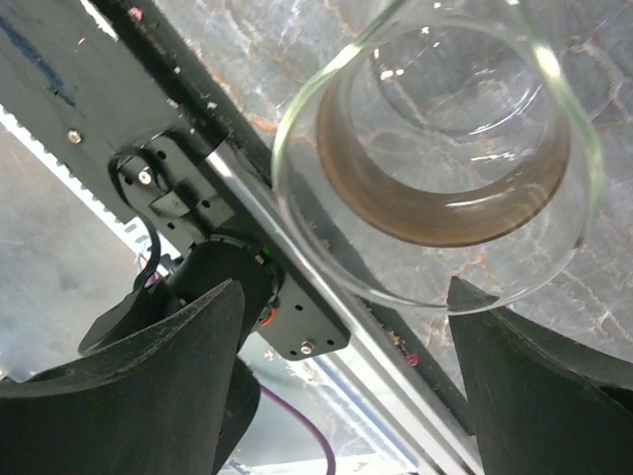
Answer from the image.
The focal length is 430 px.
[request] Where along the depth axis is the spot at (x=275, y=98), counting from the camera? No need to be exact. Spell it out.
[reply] Twenty-four centimetres.
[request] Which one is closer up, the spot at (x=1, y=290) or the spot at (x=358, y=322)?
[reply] The spot at (x=358, y=322).
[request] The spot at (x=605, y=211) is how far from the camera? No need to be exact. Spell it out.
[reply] Twenty-two centimetres.
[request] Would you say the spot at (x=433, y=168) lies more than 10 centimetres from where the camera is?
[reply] Yes.
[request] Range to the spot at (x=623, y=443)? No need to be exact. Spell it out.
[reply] Five centimetres.
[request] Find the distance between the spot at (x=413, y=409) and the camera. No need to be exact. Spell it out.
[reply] Thirty-seven centimetres.
